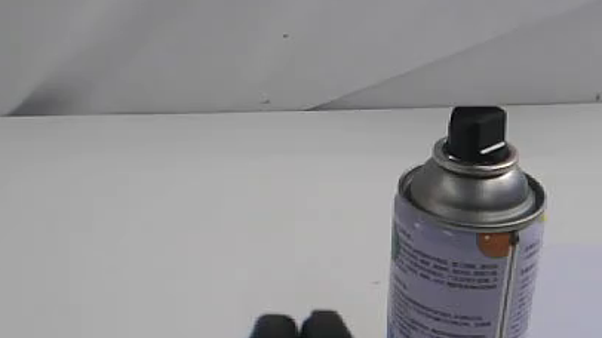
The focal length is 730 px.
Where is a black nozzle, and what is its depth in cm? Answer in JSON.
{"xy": [478, 128], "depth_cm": 26.7}
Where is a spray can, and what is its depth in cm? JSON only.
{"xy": [467, 211], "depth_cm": 27.0}
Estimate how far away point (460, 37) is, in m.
0.658
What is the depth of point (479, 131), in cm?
26.7
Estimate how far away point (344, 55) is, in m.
0.667
